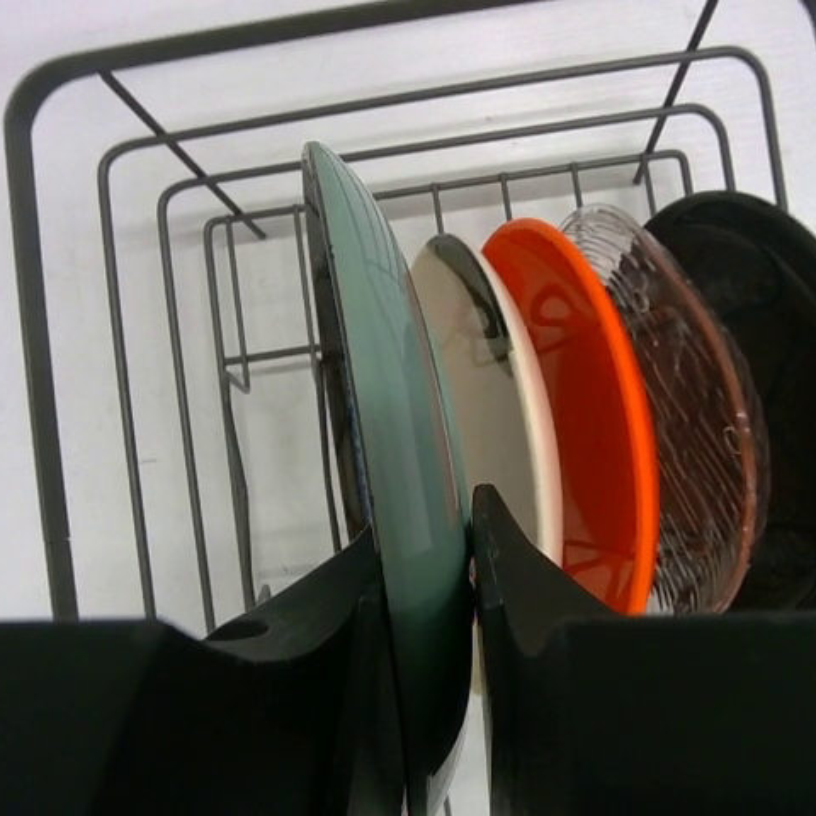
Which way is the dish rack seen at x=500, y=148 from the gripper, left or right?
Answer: Looks like right.
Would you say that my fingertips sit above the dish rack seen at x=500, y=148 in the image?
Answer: No.
